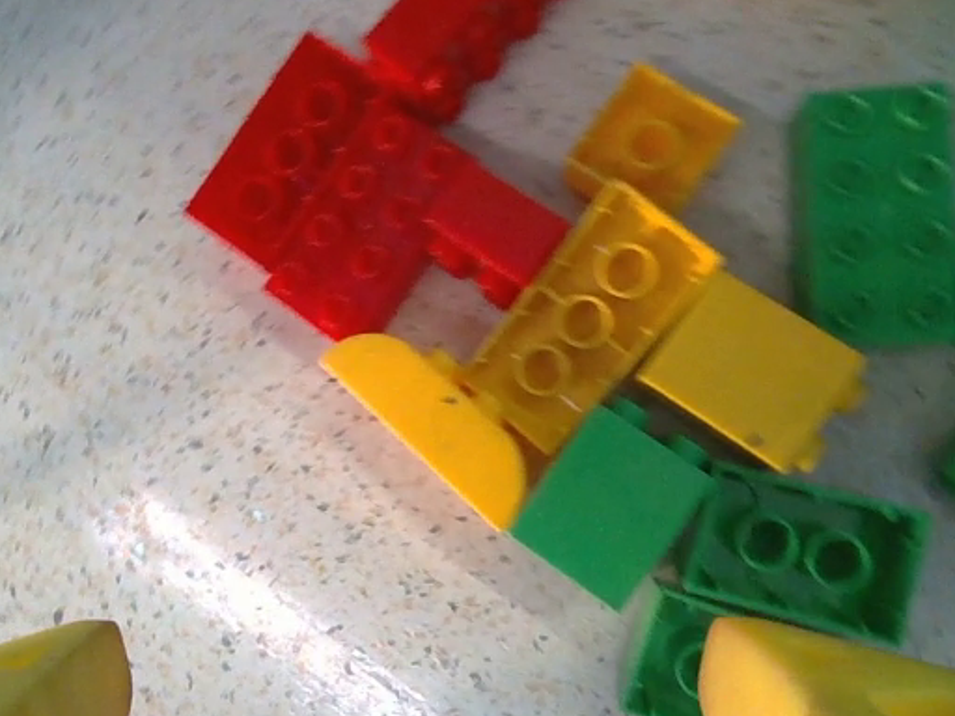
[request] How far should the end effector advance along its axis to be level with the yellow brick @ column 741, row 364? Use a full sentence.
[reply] Only counting the approach direction, the yellow brick @ column 741, row 364 is forward of the fingertip plane by 0.084 m.
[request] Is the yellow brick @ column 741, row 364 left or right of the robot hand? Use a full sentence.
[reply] To grasp the yellow brick @ column 741, row 364, the jaws have to slide right.
